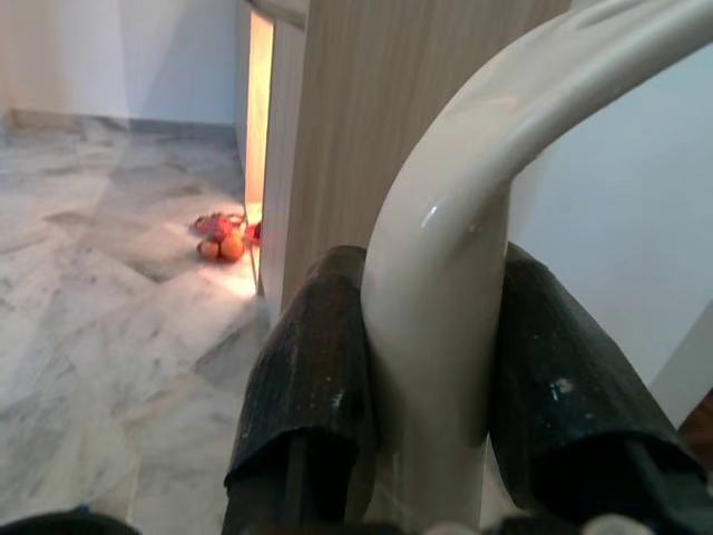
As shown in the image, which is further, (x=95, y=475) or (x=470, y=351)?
(x=95, y=475)

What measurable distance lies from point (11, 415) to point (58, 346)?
0.20 meters

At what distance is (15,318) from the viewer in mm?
1139

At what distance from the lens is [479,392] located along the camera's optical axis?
68 millimetres

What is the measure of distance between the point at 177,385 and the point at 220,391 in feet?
0.32

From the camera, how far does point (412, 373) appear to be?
64 millimetres

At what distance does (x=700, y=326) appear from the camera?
60.1cm

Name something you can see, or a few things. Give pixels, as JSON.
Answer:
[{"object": "curved dustpan handle", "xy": [468, 190]}]

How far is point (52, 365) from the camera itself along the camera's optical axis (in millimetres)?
1034

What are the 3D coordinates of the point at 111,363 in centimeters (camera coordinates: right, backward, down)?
(-58.2, -106.5, 24.3)

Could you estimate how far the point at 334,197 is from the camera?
2.846 ft

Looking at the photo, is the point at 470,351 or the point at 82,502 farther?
the point at 82,502

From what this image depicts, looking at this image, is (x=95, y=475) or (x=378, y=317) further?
(x=95, y=475)

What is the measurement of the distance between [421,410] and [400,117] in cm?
81.7

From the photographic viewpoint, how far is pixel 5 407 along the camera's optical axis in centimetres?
92.6

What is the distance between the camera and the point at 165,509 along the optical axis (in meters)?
0.81

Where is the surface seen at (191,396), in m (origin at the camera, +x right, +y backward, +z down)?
(-0.379, -1.025, 0.307)
